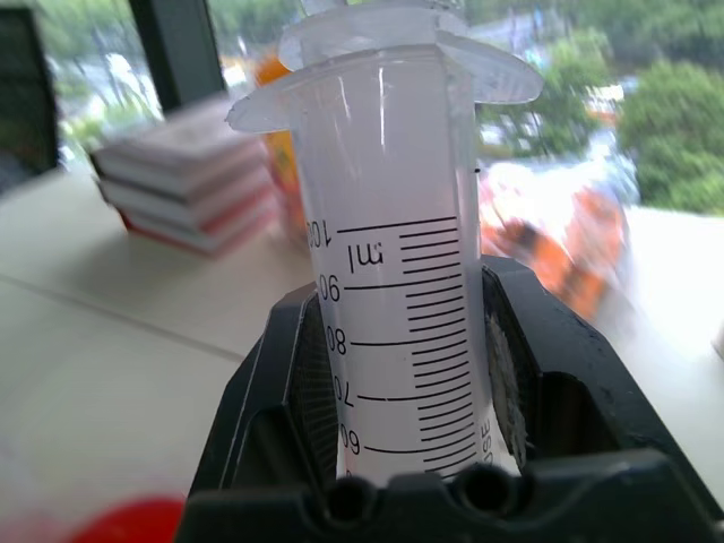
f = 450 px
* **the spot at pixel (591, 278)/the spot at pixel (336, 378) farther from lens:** the spot at pixel (591, 278)
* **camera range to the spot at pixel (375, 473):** 9.0 cm
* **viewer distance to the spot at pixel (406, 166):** 8.0 cm
